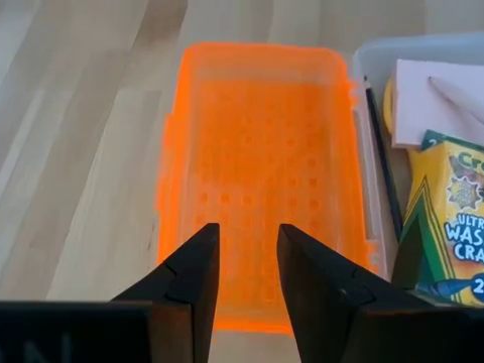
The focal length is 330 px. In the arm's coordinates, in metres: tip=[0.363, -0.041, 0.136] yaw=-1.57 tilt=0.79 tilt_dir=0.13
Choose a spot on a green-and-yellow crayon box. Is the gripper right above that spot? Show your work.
Green-and-yellow crayon box: pixel (474, 227)
Spot straight below the gripper: (259, 292)
Offset right in the picture ≈ 0.130 m
Offset up in the picture ≈ 0.030 m
Picture right, in the arm's axes = (cos(yaw), sin(yaw)) = (cos(-1.57), sin(-1.57)) = (0.001, -1.000)
Picture up, in the arm's axes = (-sin(yaw), cos(yaw)) = (1.000, 0.001)
Move = offset right × picture right + offset up × picture up = 0.130 × (0.001, -1.000) + 0.030 × (1.000, 0.001) = (0.030, -0.130) m
New position = tip + move = (0.363, -0.041) + (0.030, -0.130) = (0.393, -0.171) m
Length of the move = √(0.030² + (-0.130)²) = 0.133 m
Lined up (within 0.02 m)? 0.133 ≥ 0.02, so no
